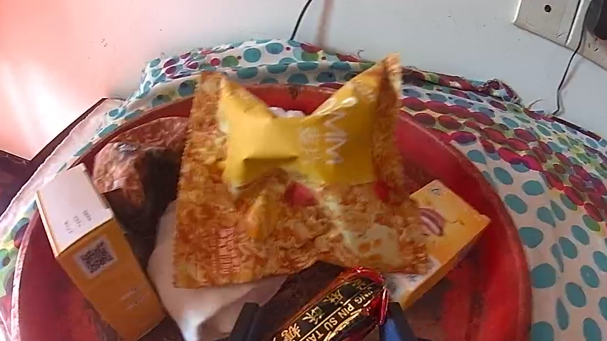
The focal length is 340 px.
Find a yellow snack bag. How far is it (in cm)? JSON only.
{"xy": [275, 194], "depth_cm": 15.1}
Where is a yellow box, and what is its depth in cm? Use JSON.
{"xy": [89, 243], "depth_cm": 11.0}
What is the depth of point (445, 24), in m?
0.377
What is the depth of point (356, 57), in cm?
45.3
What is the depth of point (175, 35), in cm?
49.3
